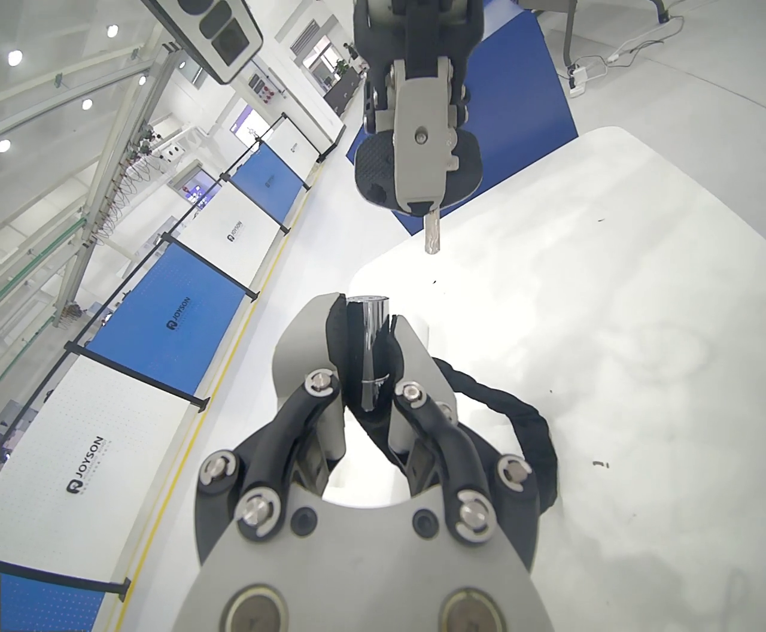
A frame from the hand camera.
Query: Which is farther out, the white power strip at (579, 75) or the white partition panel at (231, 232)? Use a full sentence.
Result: Measured from the camera, the farther of the white power strip at (579, 75) and the white partition panel at (231, 232) is the white partition panel.
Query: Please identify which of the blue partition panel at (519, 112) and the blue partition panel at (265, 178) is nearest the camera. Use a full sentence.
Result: Of the blue partition panel at (519, 112) and the blue partition panel at (265, 178), the shallower in depth is the blue partition panel at (519, 112).
